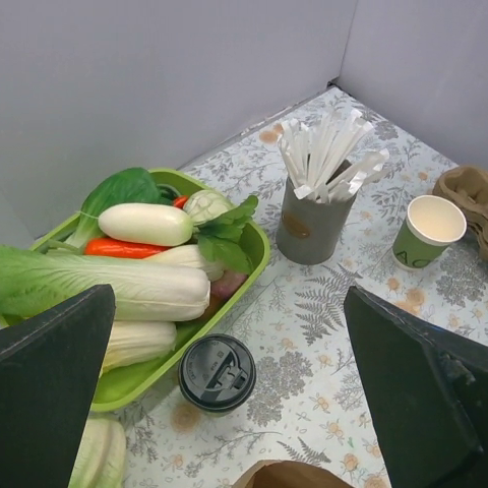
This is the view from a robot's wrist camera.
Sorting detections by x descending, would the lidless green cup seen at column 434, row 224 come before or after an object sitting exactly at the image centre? before
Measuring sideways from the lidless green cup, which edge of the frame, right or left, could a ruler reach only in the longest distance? left
